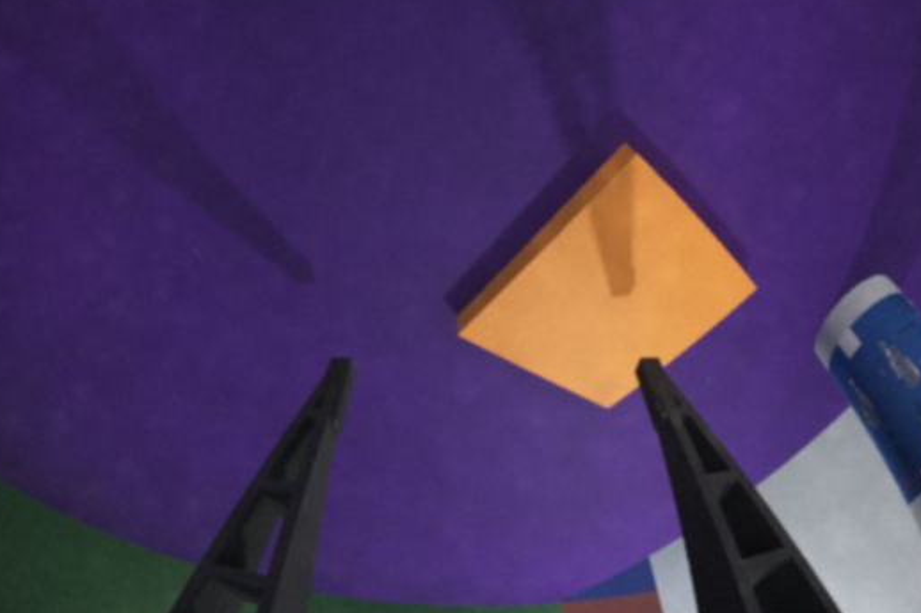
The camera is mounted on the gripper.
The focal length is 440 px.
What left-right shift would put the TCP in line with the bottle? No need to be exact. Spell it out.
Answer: seven inches right
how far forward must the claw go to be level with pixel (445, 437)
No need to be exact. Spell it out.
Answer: one inch
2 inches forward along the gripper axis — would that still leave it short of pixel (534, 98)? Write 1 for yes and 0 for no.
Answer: 0
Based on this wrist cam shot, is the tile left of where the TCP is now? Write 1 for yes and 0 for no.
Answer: 0
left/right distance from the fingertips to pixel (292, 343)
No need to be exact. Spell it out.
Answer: three inches left
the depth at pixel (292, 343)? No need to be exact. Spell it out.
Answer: seven inches
